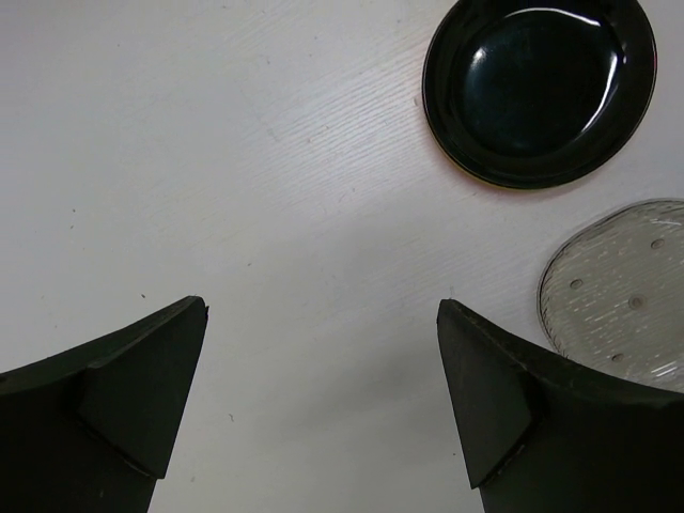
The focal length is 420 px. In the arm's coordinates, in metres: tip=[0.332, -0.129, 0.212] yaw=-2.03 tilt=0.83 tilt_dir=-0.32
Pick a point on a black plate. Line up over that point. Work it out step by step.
Black plate: pixel (538, 86)
Where the gripper would land: (366, 265)
Gap right in the picture: about 0.124 m
Gap up in the picture: about 0.132 m
Picture right, in the arm's axes = (cos(yaw), sin(yaw)) = (cos(-2.03), sin(-2.03)) = (-0.443, -0.896)
Picture up, in the arm's axes = (-sin(yaw), cos(yaw)) = (0.896, -0.443)
Move = gap right * picture right + gap up * picture up = 0.124 * (-0.443, -0.896) + 0.132 * (0.896, -0.443) = (0.063, -0.170) m
New position = tip + move = (0.332, -0.129) + (0.063, -0.170) = (0.395, -0.299) m
Length of the move = sqrt(0.063^2 + (-0.170)^2) = 0.181 m
Already lined up (within 0.02 m)? 0.181 >= 0.02, so no
